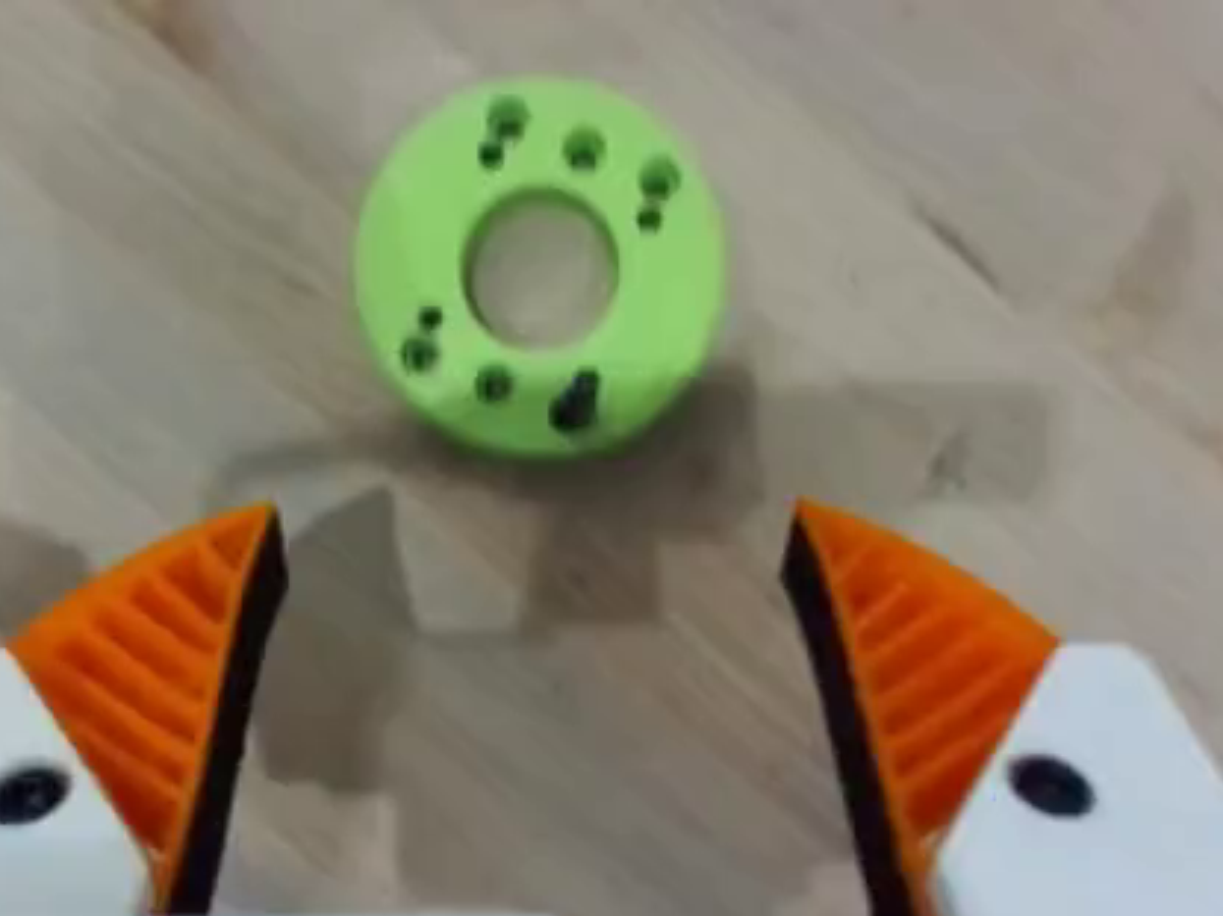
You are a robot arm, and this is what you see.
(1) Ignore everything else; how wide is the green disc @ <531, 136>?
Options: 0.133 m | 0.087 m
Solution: 0.087 m
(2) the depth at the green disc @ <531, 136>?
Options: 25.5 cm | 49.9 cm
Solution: 25.5 cm
